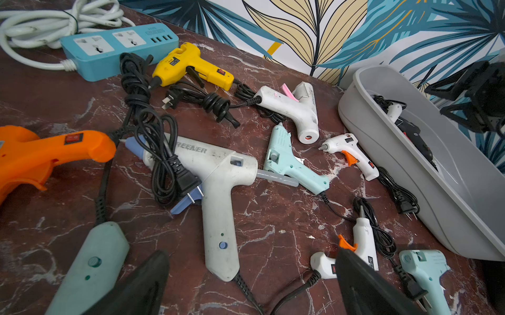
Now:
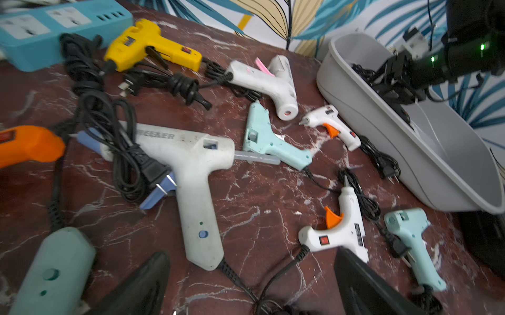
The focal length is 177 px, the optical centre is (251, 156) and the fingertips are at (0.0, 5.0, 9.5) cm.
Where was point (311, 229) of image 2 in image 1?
[324, 255]
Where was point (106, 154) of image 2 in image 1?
[147, 160]
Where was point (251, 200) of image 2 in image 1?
[267, 218]
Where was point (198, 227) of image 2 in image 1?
[219, 238]
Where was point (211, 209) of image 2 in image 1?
[231, 222]
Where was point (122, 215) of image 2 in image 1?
[152, 216]
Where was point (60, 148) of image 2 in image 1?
[113, 152]
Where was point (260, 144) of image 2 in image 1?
[280, 165]
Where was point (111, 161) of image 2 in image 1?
[151, 167]
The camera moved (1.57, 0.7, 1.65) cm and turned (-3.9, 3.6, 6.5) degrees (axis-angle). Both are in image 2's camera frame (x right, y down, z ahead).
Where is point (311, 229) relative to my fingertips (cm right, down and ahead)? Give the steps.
Match in image 1: (324, 255)
Lens distortion: small
With the camera's turn undone = (324, 255) rotated by (3.9, -3.6, -6.5) degrees = (319, 230)
Disparity in x = 319 - 311 = 8 px, too small to triangulate
Depth ≈ 23.4 cm
Right of the camera ≈ 7.9 cm
Down from the camera ≈ 9.0 cm
Offset = (right, down, depth) - fingertips = (7.9, 9.0, 23.4) - (0.0, 5.0, 9.5) = (7.9, 4.0, 13.9) cm
Between the fingers? no
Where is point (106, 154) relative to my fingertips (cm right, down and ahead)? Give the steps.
Match in image 1: (147, 160)
Lens distortion: small
With the camera's turn undone = (147, 160) rotated by (3.9, -3.6, -6.5) degrees = (132, 161)
Disparity in x = 132 - 106 = 26 px
Pixels from centre = 132 - 251 = -119 px
Depth = (focal length * move right - pixels from centre * move ahead) / disparity = (177 * 1.57 - (-119) * 1.65) / 26 = (277.89 - (-196.35)) / 26 = 474.24 / 26 = 18.2 cm
Right of the camera = (x - centre x) * depth / focal length = (106 - 251) * 18.2 / 177 = -14.9 cm
Down from the camera = (y - centre y) * depth / focal length = (154 - 156) * 18.2 / 177 = -0.2 cm
Offset = (right, down, depth) - fingertips = (-14.9, -0.2, 18.2) - (0.0, 5.0, 9.5) = (-14.9, -5.2, 8.7) cm
Between the fingers? no
